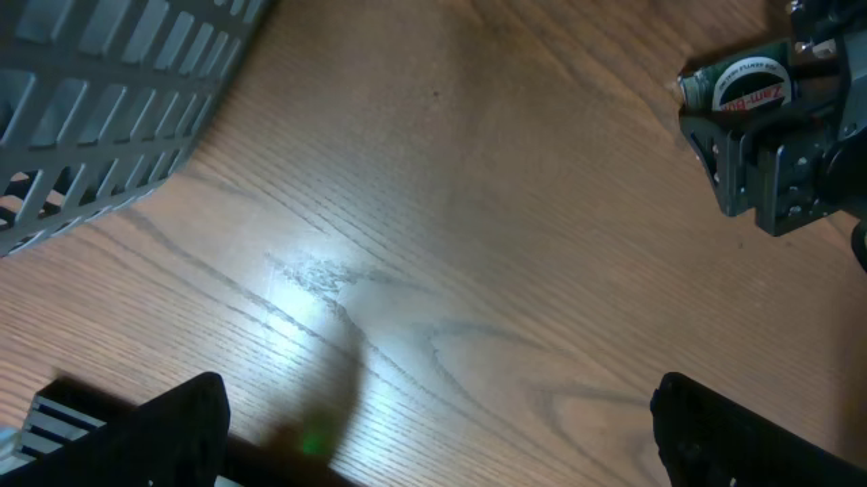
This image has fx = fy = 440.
Prompt: Robot, how far are your fingertips from the grey basket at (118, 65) in inches? No need to be exact.
Response: approximately 6 inches

